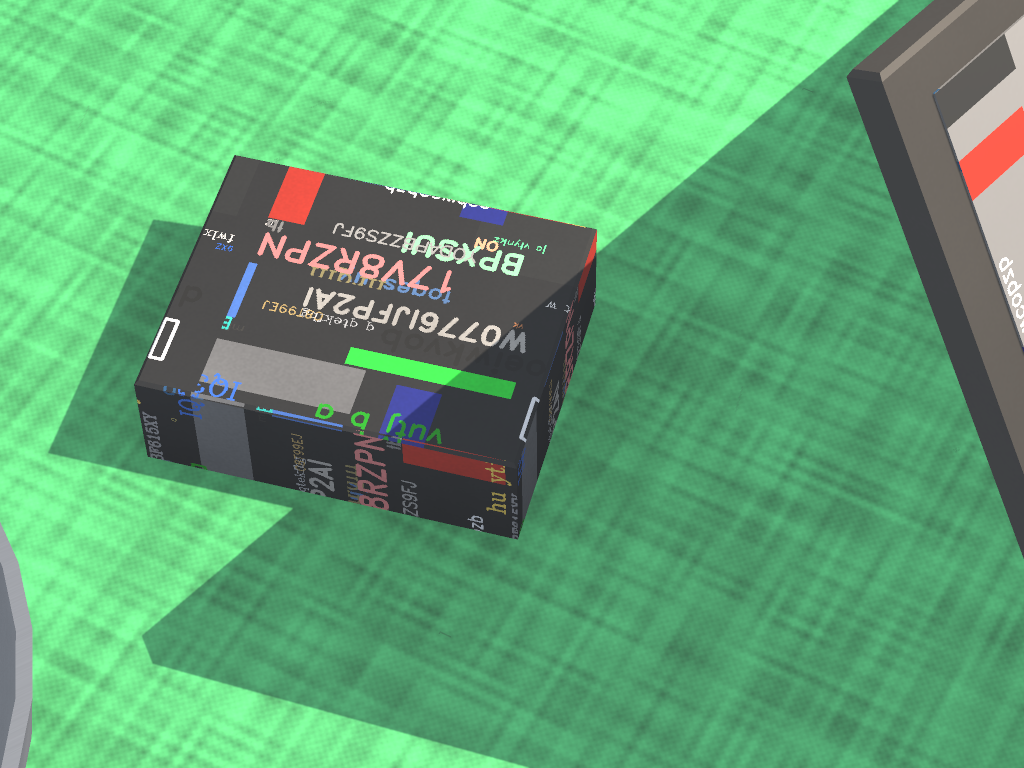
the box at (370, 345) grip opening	8.7 centimetres
